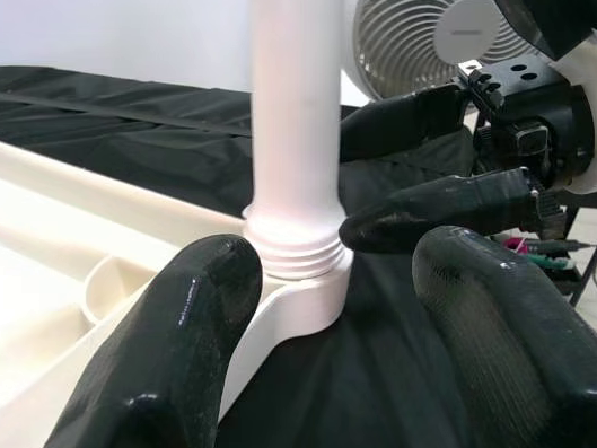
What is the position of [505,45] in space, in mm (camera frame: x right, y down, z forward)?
(223, -192, 492)

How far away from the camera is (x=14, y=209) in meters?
0.263

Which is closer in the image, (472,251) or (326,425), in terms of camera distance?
(472,251)

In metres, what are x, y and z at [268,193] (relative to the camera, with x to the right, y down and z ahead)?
(-0.012, -0.012, 0.188)

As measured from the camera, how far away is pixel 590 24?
0.157 m

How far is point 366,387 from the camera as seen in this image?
19.6cm

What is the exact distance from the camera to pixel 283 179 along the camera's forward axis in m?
0.182

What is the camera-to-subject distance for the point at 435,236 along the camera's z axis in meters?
0.095

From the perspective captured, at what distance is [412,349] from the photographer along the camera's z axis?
0.694ft

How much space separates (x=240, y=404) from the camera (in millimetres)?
189

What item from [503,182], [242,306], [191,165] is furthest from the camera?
[191,165]

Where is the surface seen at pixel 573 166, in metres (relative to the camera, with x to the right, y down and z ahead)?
(0.112, -0.023, 0.186)

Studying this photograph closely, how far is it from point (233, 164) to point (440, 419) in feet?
0.732

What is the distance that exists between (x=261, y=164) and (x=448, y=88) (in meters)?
0.105

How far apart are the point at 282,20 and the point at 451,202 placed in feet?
0.279

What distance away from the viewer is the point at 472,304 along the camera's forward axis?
0.249 ft

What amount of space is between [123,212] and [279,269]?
4.04 inches

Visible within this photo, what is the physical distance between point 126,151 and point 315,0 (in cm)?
23.8

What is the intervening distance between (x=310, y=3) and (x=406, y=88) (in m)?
0.387

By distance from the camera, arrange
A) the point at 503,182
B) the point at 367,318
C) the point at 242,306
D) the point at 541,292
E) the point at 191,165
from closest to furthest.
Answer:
the point at 541,292
the point at 242,306
the point at 503,182
the point at 367,318
the point at 191,165

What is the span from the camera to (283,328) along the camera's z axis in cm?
20.6

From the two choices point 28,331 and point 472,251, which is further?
point 28,331

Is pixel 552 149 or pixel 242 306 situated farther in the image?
pixel 552 149
